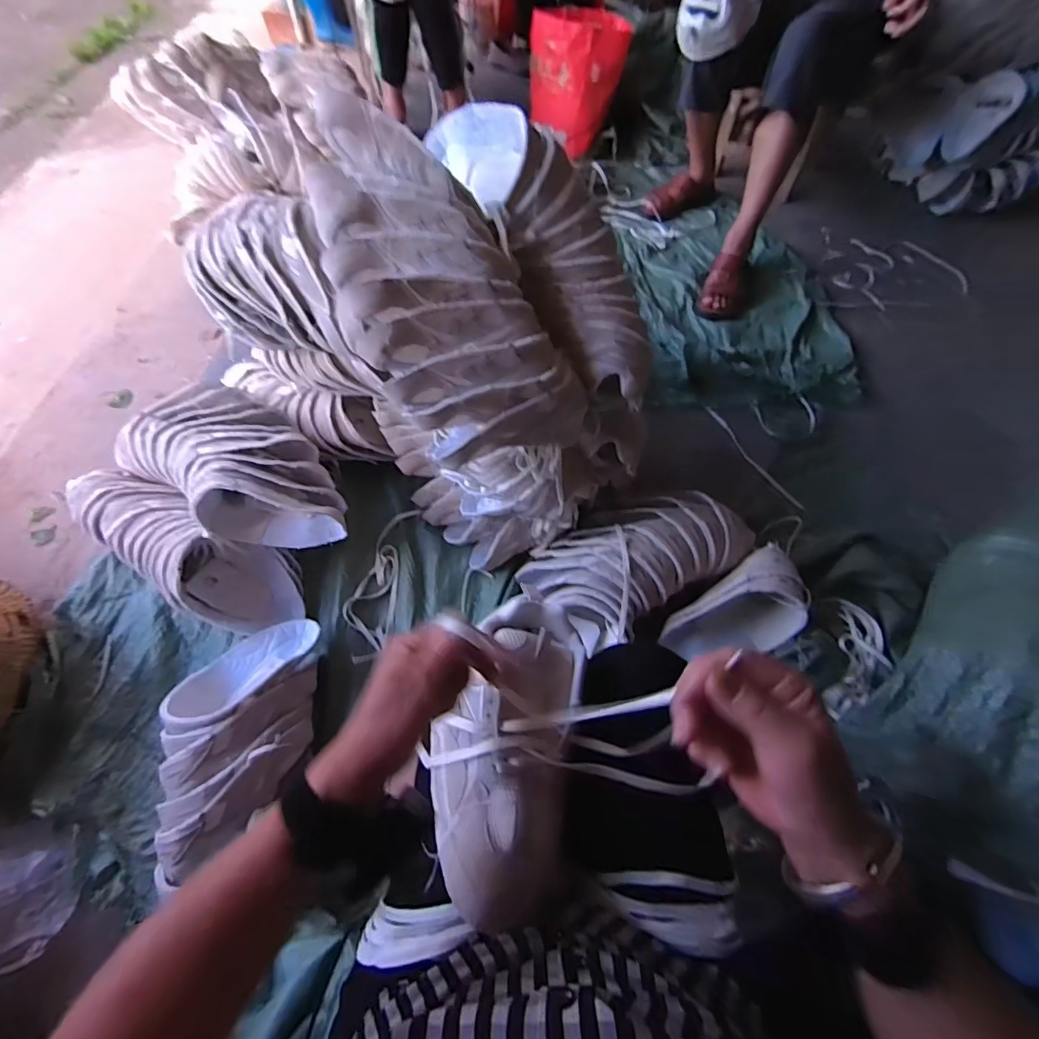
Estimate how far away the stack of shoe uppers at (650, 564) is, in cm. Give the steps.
Edge pixels: (563, 612), (721, 503)
Physical size ≈ 33.5 cm
Size in the image = √((721 − 563)² + (612 − 503)²) = 192 px
Focal length ≈ 500 px
Depth = focal length × physical size ÷ size in the image = 500 × 33.5 ÷ 192 = 87.2 cm
